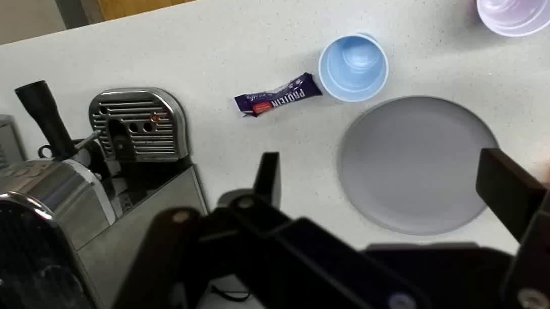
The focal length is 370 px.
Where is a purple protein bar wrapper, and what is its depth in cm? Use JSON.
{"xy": [258, 103], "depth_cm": 62.2}
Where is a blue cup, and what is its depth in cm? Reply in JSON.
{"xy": [353, 62], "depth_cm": 54.5}
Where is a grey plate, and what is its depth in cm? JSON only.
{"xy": [415, 140], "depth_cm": 61.5}
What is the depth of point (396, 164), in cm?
63.7
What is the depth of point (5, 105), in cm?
77.5
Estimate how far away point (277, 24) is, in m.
0.602
